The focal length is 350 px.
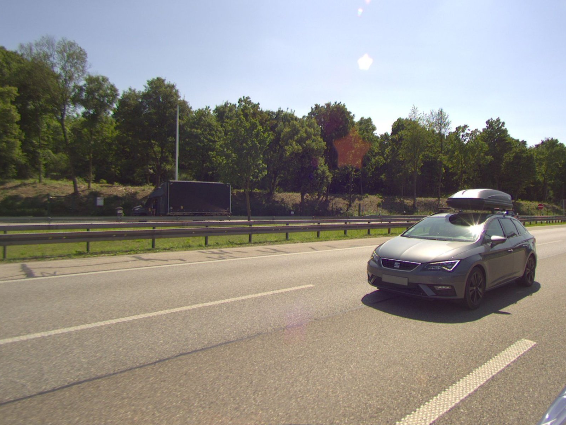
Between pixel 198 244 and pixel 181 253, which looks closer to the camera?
pixel 181 253

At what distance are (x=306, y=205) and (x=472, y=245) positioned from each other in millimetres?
49625

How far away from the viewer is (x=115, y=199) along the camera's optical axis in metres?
44.0

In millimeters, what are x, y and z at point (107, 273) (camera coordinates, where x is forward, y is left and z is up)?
(8008, 3896, -1298)

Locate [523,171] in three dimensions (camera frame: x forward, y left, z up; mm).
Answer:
(66279, -46810, 7743)

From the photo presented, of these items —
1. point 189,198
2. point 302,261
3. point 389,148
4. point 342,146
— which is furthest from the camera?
point 389,148

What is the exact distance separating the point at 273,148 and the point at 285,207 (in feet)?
27.7

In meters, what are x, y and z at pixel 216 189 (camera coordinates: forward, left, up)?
(35.25, 6.60, 2.19)

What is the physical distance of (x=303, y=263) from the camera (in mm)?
9398

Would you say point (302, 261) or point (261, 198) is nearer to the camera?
point (302, 261)

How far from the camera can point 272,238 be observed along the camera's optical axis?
17623 millimetres

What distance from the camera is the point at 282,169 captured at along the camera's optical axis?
48635 mm

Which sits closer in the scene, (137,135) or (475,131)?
(137,135)

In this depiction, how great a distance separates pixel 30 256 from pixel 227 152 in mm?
13687

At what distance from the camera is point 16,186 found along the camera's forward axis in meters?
41.9

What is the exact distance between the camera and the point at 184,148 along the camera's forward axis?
43.0 metres

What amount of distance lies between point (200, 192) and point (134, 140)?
50.9 feet

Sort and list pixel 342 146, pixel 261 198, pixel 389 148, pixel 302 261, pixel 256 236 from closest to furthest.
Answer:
pixel 302 261, pixel 256 236, pixel 261 198, pixel 342 146, pixel 389 148

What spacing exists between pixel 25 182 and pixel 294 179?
32617 millimetres

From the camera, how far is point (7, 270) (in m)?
8.25

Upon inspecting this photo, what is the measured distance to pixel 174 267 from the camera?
8.71 metres

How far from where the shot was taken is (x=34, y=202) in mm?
39282

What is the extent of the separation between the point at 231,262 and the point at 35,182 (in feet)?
146
